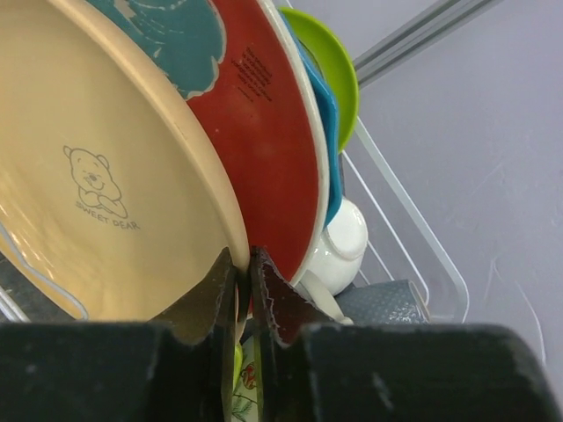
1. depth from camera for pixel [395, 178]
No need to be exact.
Looks like 0.49 meters.
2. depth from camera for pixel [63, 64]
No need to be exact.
Looks like 0.13 meters.
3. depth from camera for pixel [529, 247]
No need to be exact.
Looks like 0.37 meters.
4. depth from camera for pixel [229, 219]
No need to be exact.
Looks like 0.11 meters.
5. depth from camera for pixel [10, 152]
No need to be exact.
Looks like 0.18 meters.
